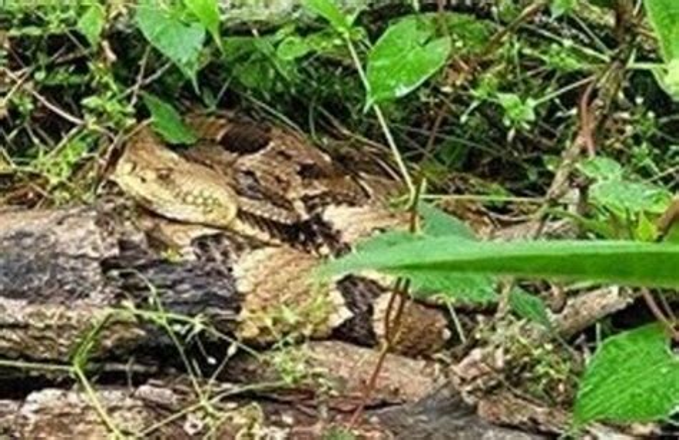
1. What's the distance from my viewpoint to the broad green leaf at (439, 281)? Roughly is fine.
The range from the camera to the broad green leaf at (439, 281) is 87 cm.
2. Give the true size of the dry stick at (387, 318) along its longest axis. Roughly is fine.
The maximum extent of the dry stick at (387, 318) is roughly 13 cm.
